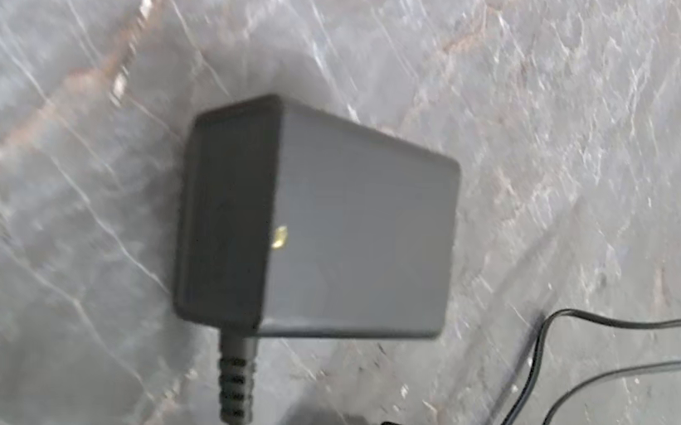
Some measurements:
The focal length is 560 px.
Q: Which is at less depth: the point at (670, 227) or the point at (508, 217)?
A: the point at (508, 217)
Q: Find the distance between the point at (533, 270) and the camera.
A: 205 mm
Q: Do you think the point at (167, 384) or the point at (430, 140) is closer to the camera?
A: the point at (167, 384)
